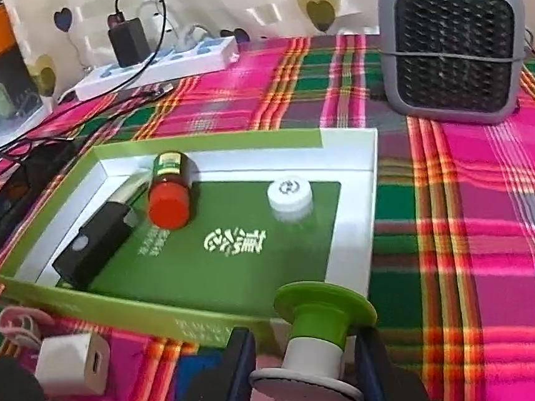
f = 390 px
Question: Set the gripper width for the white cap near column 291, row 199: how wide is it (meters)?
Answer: approximately 0.026 m

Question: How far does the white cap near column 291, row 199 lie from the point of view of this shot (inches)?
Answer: approximately 9.0 in

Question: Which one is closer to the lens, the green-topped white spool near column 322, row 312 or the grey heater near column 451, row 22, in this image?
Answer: the green-topped white spool

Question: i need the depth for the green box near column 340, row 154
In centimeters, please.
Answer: approximately 25.8 cm

